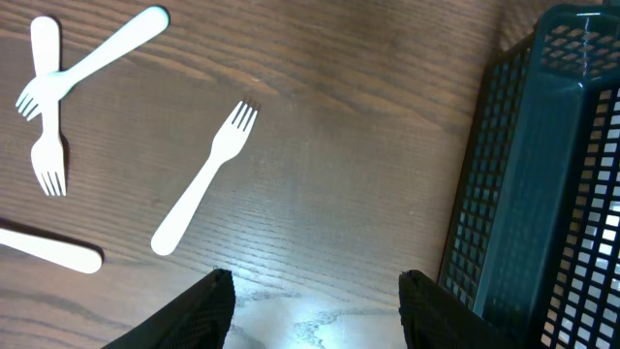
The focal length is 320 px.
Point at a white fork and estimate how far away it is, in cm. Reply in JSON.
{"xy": [231, 137], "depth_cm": 29.1}
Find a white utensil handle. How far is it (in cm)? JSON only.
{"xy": [72, 256], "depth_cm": 29.0}
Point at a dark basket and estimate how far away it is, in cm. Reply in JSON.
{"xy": [530, 268], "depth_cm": 30.8}
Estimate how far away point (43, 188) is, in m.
0.288
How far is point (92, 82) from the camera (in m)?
0.285
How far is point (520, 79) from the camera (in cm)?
22.8
